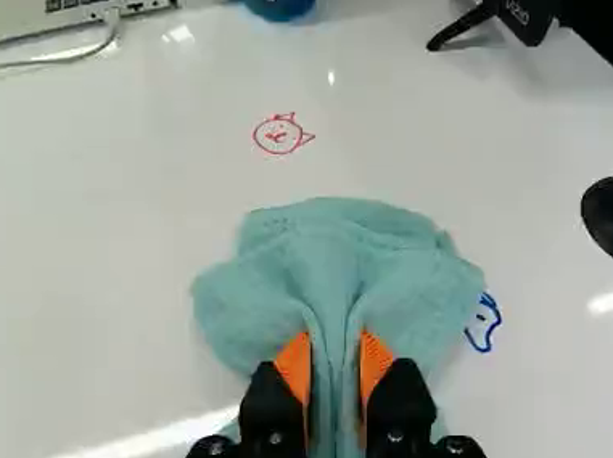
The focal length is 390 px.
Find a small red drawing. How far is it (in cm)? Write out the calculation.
Pixel: (277, 135)
Opposite edges: (260, 147), (297, 124)
Apparent span = √((297 − 260)² + (147 − 124)²) = 44 px
Physical span ≈ 3.8 cm
Distance from the camera = focal length × physical span ÷ apparent span = 390 × 3.8 ÷ 44 = 33.7 cm
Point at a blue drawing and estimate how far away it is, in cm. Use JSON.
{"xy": [478, 336], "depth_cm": 23.1}
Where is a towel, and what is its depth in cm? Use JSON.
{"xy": [324, 267], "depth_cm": 21.4}
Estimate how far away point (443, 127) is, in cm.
32.0
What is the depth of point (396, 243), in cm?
23.8
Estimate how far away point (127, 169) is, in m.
0.300
